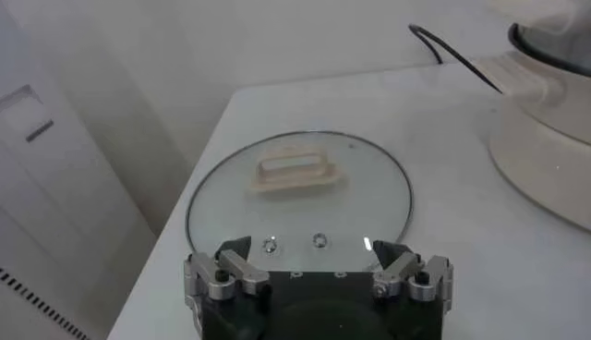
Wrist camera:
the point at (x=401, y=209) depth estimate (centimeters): 34.7
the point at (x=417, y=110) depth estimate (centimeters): 51.7
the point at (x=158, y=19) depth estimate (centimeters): 60.2
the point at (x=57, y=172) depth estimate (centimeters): 54.8
